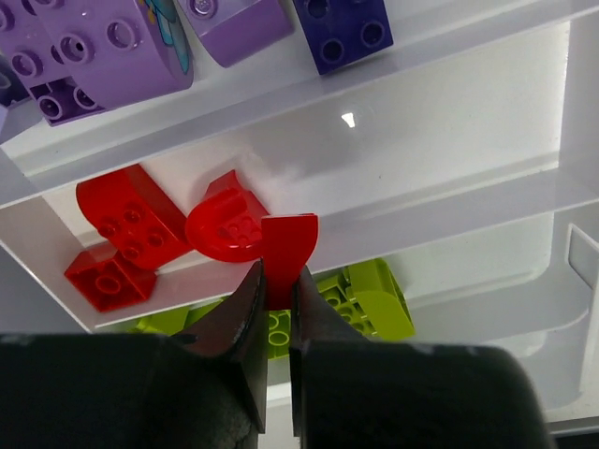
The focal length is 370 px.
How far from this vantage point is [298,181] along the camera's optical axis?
18.7 cm

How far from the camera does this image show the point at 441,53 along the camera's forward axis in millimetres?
140

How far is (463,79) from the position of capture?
0.523ft

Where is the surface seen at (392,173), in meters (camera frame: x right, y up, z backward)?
(0.048, 0.027, -0.185)

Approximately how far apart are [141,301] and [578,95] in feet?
0.785

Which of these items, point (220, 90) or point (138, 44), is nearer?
point (138, 44)

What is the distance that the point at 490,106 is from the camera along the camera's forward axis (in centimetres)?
16.6

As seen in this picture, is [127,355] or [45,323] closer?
[127,355]

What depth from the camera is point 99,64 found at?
0.392ft

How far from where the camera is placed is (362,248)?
0.185m

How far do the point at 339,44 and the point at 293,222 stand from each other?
0.073m

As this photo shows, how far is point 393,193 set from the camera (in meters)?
0.192

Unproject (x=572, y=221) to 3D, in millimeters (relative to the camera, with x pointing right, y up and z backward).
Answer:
(144, 3, -190)

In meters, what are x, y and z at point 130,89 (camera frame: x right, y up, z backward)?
(-0.060, 0.049, -0.129)

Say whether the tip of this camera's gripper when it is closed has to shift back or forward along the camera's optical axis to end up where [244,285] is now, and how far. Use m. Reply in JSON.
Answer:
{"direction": "back", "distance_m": 0.034}

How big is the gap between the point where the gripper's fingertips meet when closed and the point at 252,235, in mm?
42

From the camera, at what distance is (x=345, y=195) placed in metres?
0.192

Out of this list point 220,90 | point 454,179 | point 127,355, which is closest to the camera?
point 127,355

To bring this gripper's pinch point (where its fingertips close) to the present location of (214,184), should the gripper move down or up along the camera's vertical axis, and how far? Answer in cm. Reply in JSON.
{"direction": "up", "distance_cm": 3.9}

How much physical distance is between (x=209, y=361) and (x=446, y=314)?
21.6 cm

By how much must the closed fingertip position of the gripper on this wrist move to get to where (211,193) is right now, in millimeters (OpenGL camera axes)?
(-36, 34, -28)

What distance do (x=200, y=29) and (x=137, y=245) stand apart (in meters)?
0.108

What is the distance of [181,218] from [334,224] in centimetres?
8.2

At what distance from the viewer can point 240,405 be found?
3.00 inches

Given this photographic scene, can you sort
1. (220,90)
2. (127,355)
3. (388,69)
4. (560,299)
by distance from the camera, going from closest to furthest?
(127,355) → (388,69) → (220,90) → (560,299)

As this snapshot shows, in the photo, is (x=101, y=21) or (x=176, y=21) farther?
(x=176, y=21)

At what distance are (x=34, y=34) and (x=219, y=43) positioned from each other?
65 mm
